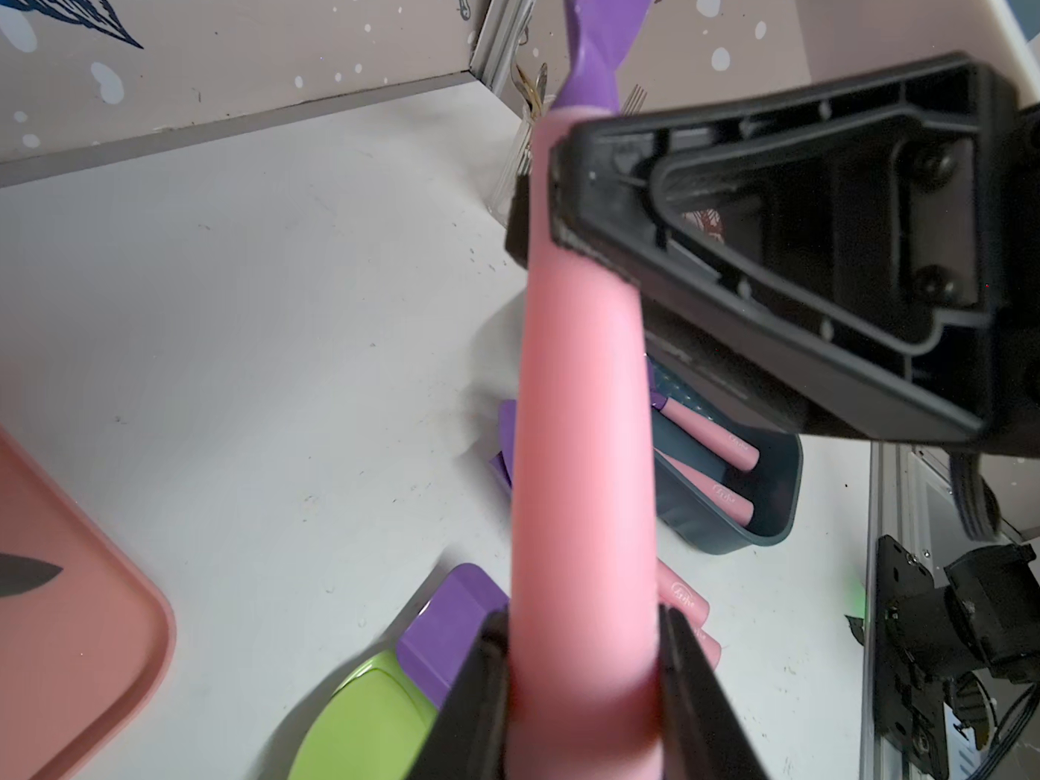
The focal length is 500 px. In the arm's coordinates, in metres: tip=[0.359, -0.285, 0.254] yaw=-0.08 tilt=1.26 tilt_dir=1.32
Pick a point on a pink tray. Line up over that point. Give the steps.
Pink tray: pixel (16, 680)
Spot straight below the gripper: (586, 629)
Gap right in the picture ~ -0.150 m
Gap up in the picture ~ 0.020 m (as if seen from straight overhead; perspective puts the point's pixel below the landing spot)
Picture right, in the arm's axes = (cos(yaw), sin(yaw)) = (cos(-0.08), sin(-0.08)) = (0.997, -0.080)
Picture up, in the arm's axes = (-sin(yaw), cos(yaw)) = (0.080, 0.997)
Move = gap right * picture right + gap up * picture up = -0.150 * (0.997, -0.080) + 0.020 * (0.080, 0.997) = (-0.148, 0.032) m
Goal = tip + move = (0.359, -0.285) + (-0.148, 0.032) = (0.211, -0.253) m
Length of the move = sqrt((-0.148)**2 + 0.032**2) = 0.151 m
Already lined up (within 0.02 m)? 0.151 >= 0.02, so no
